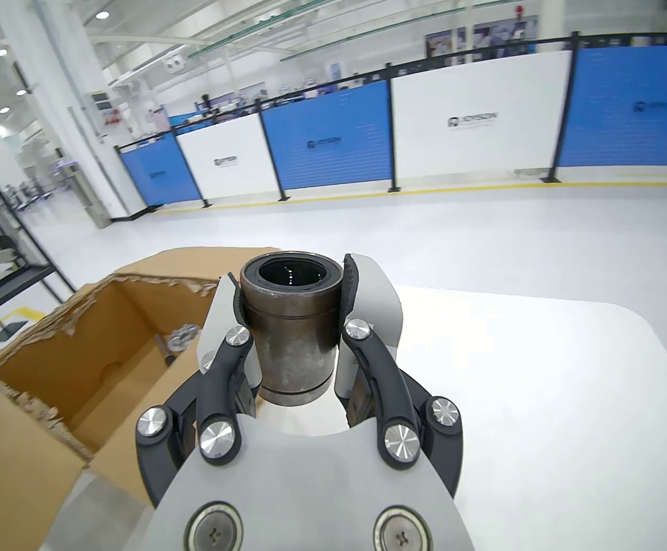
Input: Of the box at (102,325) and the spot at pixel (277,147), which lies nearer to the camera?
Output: the box at (102,325)
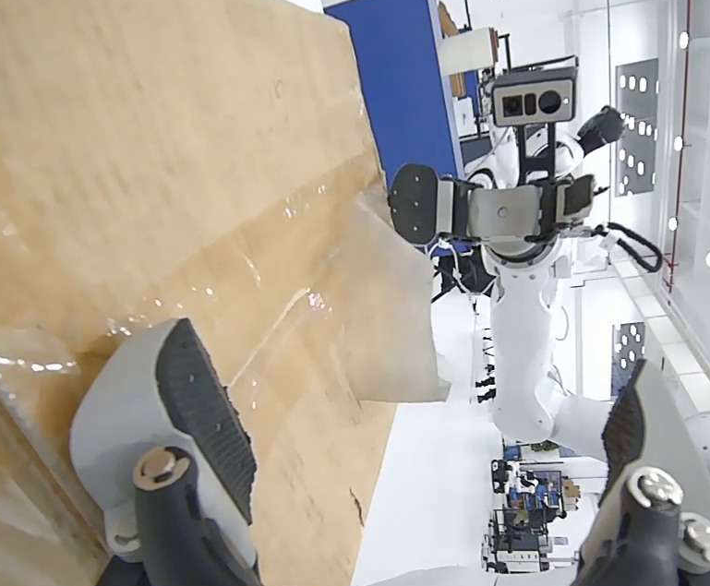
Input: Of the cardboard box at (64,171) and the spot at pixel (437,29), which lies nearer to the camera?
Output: the cardboard box at (64,171)
